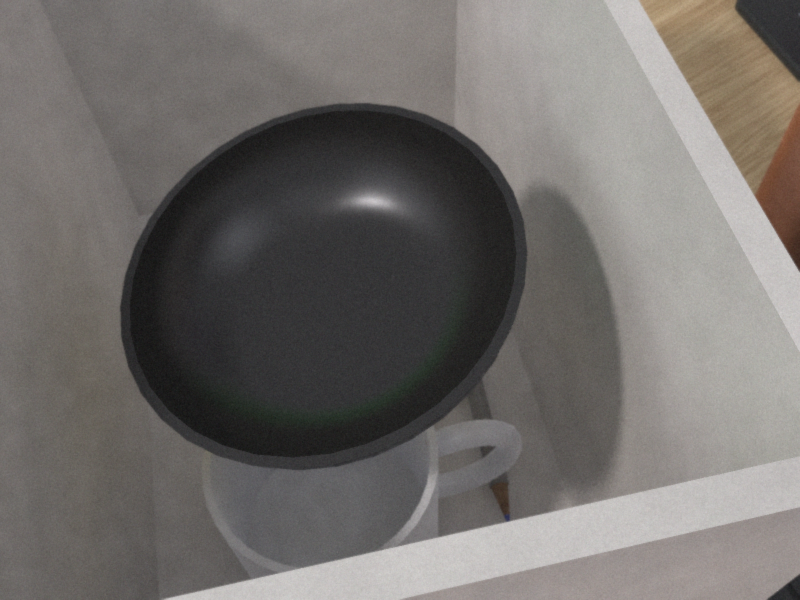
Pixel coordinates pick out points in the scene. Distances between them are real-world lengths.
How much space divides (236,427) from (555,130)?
0.483 feet

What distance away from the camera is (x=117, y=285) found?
391 mm

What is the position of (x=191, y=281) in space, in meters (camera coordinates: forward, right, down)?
(0.267, -0.066, -0.006)

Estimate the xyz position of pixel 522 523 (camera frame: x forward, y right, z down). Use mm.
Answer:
(148, 22, 39)

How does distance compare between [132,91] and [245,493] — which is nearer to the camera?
[245,493]

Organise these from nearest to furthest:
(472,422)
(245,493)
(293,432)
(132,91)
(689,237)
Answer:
(689,237)
(293,432)
(472,422)
(245,493)
(132,91)

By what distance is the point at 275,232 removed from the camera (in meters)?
0.279

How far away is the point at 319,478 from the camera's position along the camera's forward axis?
37.9 centimetres

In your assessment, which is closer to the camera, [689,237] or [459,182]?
[689,237]

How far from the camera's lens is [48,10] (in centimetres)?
35.9

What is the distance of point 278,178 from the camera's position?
0.278m

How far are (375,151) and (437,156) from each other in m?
0.023

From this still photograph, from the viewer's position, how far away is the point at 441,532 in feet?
1.205

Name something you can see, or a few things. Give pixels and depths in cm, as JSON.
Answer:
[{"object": "bowl", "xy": [324, 286], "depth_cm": 26.7}]

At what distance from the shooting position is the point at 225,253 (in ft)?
0.899

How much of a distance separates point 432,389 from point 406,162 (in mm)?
77

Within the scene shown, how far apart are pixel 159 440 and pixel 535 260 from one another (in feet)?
0.639

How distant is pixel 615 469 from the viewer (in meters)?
0.298
